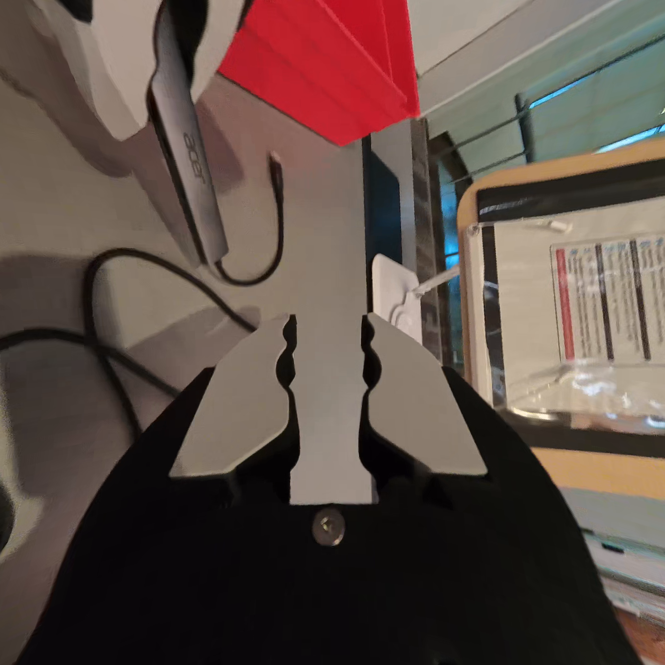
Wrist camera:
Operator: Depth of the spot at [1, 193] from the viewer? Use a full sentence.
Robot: The spot at [1, 193] has a depth from the camera of 13.8 cm.
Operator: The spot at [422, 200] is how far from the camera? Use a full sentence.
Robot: Measured from the camera, the spot at [422, 200] is 270.8 cm away.
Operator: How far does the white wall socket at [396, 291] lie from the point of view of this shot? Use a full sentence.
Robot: The white wall socket at [396, 291] lies at roughly 45.2 cm from the camera.
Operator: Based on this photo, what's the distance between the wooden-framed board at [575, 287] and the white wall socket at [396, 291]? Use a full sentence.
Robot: The Euclidean distance from the wooden-framed board at [575, 287] to the white wall socket at [396, 291] measures 22.3 cm.
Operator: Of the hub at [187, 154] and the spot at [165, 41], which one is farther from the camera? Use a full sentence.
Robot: Comparing how far the spot at [165, 41] and the hub at [187, 154] are from the camera, the farther is the hub at [187, 154].
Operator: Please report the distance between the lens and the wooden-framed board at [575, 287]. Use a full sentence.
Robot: In this image, the depth of the wooden-framed board at [575, 287] is roughly 28.4 cm.
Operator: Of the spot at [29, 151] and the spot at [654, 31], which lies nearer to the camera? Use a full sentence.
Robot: Between the spot at [29, 151] and the spot at [654, 31], the one that comes first in depth is the spot at [29, 151].
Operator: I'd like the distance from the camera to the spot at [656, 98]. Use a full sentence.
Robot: Along the camera's viewing axis, the spot at [656, 98] is 318.5 cm out.
